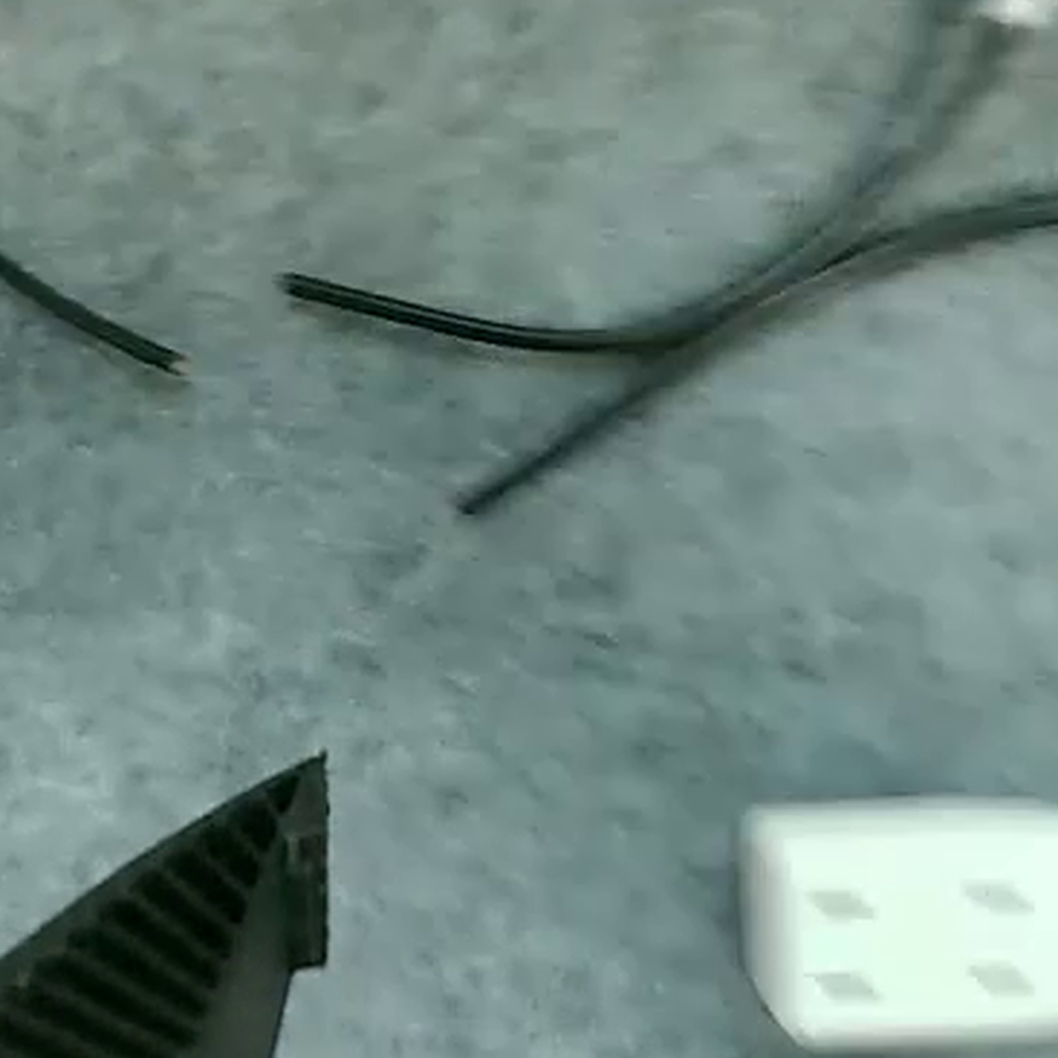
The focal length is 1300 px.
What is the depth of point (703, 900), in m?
0.207
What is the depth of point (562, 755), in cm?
20.9
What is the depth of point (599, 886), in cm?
20.9
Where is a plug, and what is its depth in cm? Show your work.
Position in the image: (912, 923)
Endpoints: (947, 797), (958, 1043)
Size in pixels = √((958 - 947)² + (1043 - 797)²) = 246 px
True size ≈ 3.5 cm
Distance from the camera = focal length · true size / size in pixels = 1300 · 3.5 / 246 = 18.5 cm
